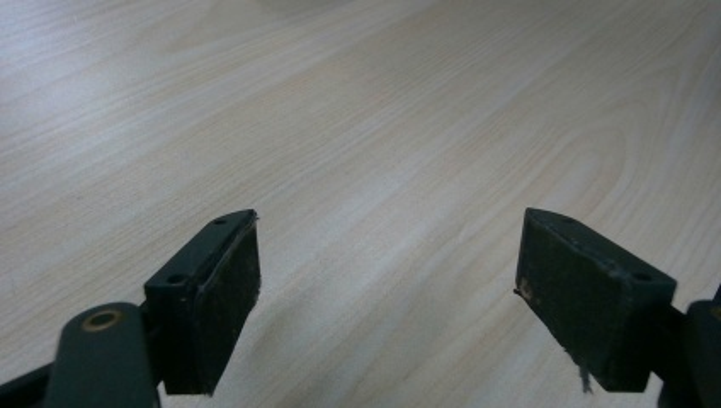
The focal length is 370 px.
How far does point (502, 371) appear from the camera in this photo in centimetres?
11.7

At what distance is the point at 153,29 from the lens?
19.2 centimetres

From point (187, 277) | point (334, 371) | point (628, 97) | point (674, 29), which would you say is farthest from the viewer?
point (674, 29)

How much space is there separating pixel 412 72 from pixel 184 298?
0.165 m

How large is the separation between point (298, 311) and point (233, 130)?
0.085m

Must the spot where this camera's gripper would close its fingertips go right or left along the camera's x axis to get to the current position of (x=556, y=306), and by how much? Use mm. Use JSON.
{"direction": "right", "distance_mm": 34}

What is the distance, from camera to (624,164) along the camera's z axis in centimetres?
17.1

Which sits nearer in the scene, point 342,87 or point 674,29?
point 342,87

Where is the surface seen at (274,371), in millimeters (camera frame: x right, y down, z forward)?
(-26, 51, 111)

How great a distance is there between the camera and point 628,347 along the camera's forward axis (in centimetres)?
6.4

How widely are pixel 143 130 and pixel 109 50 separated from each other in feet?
0.197

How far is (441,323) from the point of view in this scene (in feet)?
0.406

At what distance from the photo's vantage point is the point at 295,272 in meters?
0.129

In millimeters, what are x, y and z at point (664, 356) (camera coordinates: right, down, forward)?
(51, 26, 62)

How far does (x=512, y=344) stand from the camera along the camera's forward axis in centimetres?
12.2

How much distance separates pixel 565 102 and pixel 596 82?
31 millimetres

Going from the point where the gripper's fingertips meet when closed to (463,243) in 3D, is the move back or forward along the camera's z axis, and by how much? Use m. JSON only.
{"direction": "forward", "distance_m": 0.027}

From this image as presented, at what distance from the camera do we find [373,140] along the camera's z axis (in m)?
0.164

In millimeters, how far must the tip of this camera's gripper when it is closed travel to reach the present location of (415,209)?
36

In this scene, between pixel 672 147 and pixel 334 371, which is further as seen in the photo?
pixel 672 147

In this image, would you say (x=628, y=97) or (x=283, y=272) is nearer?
(x=283, y=272)

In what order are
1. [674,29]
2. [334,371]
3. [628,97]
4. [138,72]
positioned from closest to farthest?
[334,371] < [138,72] < [628,97] < [674,29]

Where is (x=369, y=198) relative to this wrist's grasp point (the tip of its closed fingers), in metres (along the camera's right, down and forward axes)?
(-0.006, -0.010, 0.034)

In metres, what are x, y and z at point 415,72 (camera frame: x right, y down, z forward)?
(0.029, -0.069, 0.192)

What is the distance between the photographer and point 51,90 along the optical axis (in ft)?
0.533

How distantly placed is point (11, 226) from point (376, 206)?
0.129 metres
